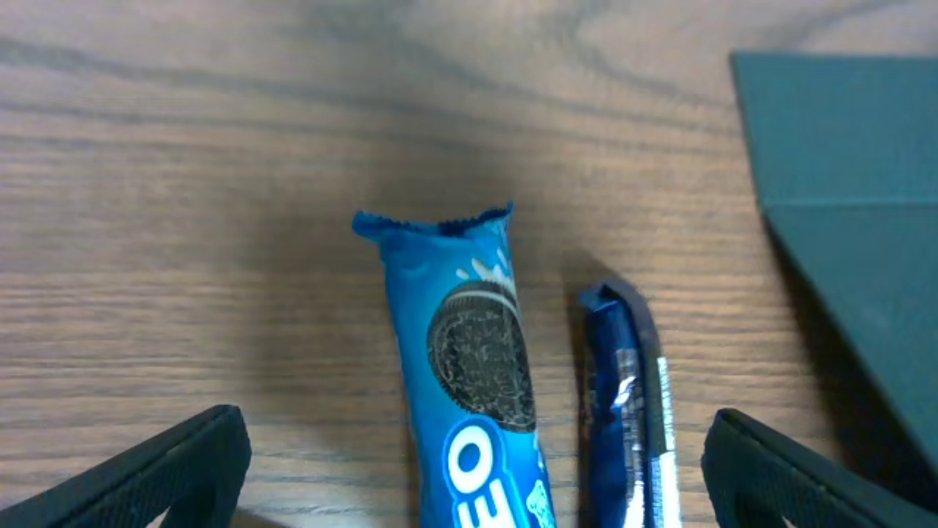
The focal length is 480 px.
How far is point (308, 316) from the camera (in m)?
0.175
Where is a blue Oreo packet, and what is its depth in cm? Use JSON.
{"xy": [447, 258], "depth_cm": 14.2}
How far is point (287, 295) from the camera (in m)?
0.176
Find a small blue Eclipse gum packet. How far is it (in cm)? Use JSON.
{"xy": [630, 423], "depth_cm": 15.3}
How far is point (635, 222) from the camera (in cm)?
20.0
